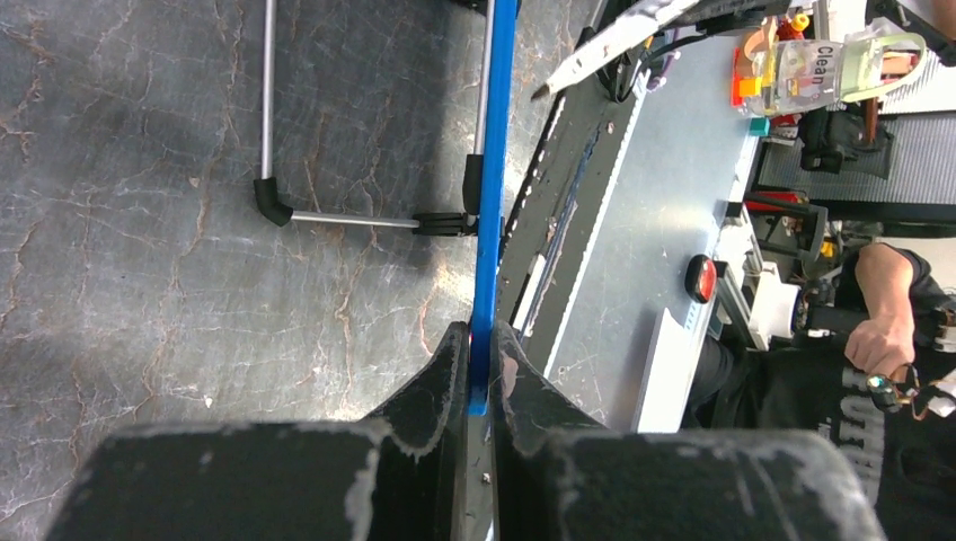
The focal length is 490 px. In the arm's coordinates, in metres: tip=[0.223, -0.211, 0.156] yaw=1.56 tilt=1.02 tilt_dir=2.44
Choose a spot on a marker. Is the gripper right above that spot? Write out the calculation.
Marker: at (609, 45)
Spot straight below the gripper: (268, 275)
Gap right in the image ≈ 0.042 m
Gap up in the image ≈ 0.087 m
Image right, in the arm's axes = (cos(yaw), sin(yaw)) = (cos(1.56), sin(1.56)) = (0.011, 1.000)
Image up, in the arm's axes = (-sin(yaw), cos(yaw)) = (-1.000, 0.011)
Move = gap right × image right + gap up × image up = 0.042 × (0.011, 1.000) + 0.087 × (-1.000, 0.011) = (-0.087, 0.043) m
New position = tip + move = (0.223, -0.211) + (-0.087, 0.043) = (0.136, -0.168) m
Length of the move = √((-0.087)² + 0.043²) = 0.097 m
Lined up (within 0.02 m)? 0.097 ≥ 0.02, so no
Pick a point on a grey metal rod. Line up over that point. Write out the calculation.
Grey metal rod: at (267, 162)
Spot straight below the gripper: (268, 275)
Gap right in the image ≈ 0.002 m
Gap up in the image ≈ 0.057 m
Image right, in the arm's axes = (cos(yaw), sin(yaw)) = (cos(1.56), sin(1.56)) = (0.011, 1.000)
Image up, in the arm's axes = (-sin(yaw), cos(yaw)) = (-1.000, 0.011)
Move = gap right × image right + gap up × image up = 0.002 × (0.011, 1.000) + 0.057 × (-1.000, 0.011) = (-0.057, 0.003) m
New position = tip + move = (0.223, -0.211) + (-0.057, 0.003) = (0.166, -0.208) m
Length of the move = √((-0.057)² + 0.003²) = 0.057 m
Lined up before moving (within 0.02 m)? 0.057 ≥ 0.02, so no
